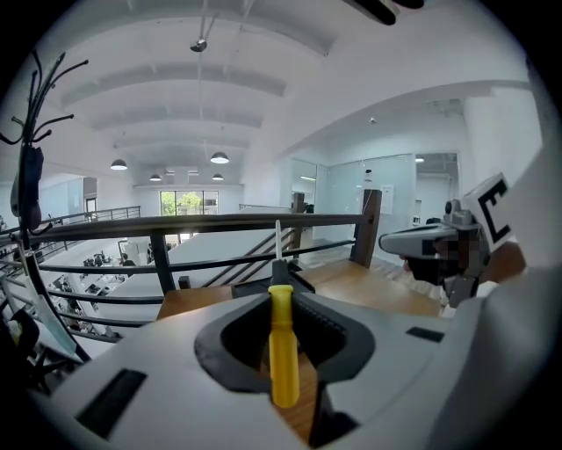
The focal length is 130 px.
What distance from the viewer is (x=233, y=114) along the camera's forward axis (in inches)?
119.61

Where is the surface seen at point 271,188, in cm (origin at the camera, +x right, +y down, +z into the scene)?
(-21.7, -111.3, 372.2)

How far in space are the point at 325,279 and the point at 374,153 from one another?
11.005 feet

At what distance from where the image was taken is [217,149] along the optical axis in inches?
182.81

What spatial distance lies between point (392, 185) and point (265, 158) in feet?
10.59

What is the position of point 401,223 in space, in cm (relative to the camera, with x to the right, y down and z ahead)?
(255.2, -7.2, 218.4)

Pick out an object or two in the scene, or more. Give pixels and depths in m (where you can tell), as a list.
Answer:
- thin metal shaft [278,236]
- railing [219,224]: 0.547 m
- yellow handle [283,346]: 0.083 m

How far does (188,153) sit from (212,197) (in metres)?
2.07

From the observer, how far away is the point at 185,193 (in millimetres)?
4768

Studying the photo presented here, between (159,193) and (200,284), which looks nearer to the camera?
(200,284)

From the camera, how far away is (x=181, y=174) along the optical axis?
4576mm

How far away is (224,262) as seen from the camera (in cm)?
62.0

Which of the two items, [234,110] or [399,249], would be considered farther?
[234,110]

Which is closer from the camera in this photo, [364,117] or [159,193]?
[364,117]

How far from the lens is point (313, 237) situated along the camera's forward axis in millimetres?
4041

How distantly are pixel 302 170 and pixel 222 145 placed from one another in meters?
3.29

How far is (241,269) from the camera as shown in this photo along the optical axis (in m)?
2.23

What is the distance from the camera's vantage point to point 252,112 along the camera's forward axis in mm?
3071
